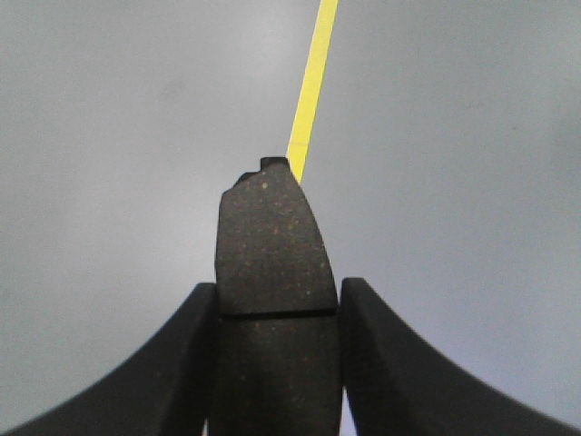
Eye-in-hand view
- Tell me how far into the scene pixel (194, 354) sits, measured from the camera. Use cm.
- 7.9 centimetres
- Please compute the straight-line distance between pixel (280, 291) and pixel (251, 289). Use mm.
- 7 millimetres
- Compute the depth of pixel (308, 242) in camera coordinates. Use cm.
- 11.9 centimetres
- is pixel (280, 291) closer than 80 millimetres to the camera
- nope
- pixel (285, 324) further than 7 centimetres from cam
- yep
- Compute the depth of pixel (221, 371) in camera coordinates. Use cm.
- 7.4 centimetres
